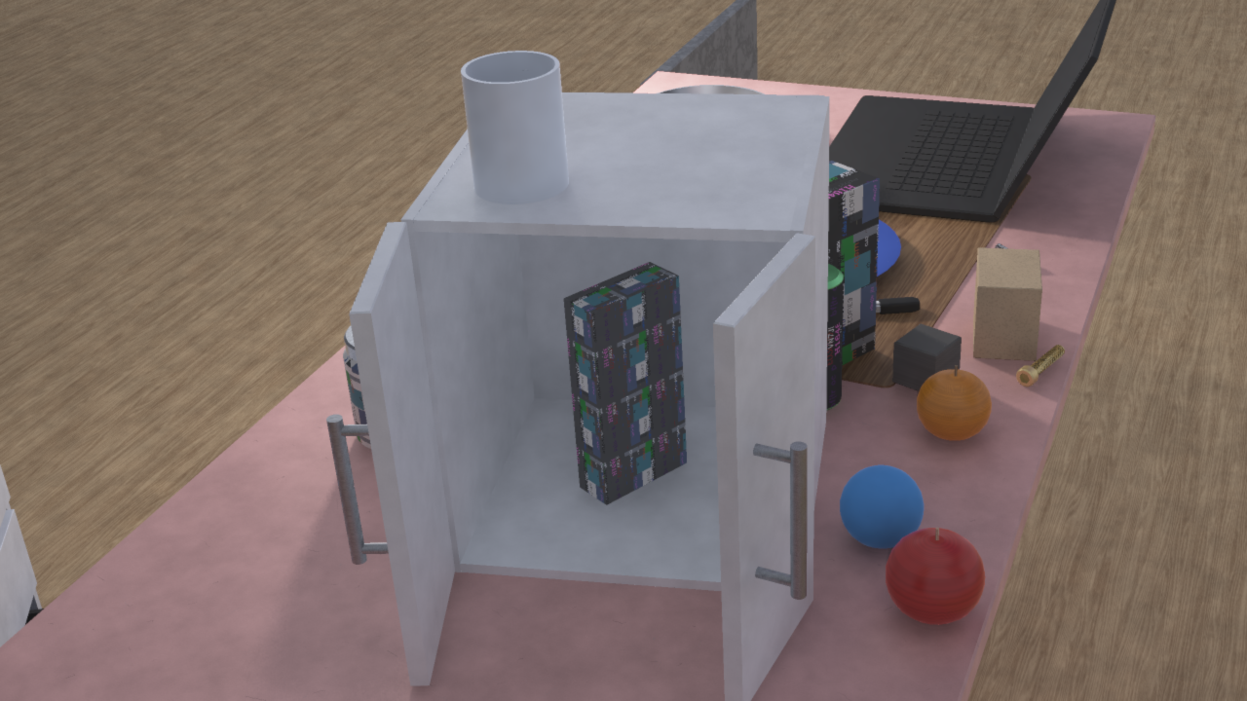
**Question:** Which of the bolt near x=1039, y=366 and the mug near x=515, y=127 is at the front, depth-wise?
**Answer:** the mug

**Question:** Tell me how far it is between the box near x=1007, y=304 and the mug near x=515, y=127. (in feet)
**Answer:** approx. 2 ft

**Question:** How far away does the box near x=1007, y=304 sit from the point where this was shot? (in feet)
**Answer:** approx. 5 ft

**Question:** How far away does the spot at x=1167, y=683 sit from the point where this was shot? (in feet)
**Answer:** approx. 7 ft

**Question:** The cube near x=924, y=355 — depth? (in feet)
**Answer:** approx. 5 ft

**Question:** Guess how far the spot at x=1213, y=392 is from the lens. (in feet)
**Answer:** approx. 10 ft

**Question:** How much distance separates the camera from the spot at x=656, y=364? (in feet)
**Answer:** approx. 4 ft

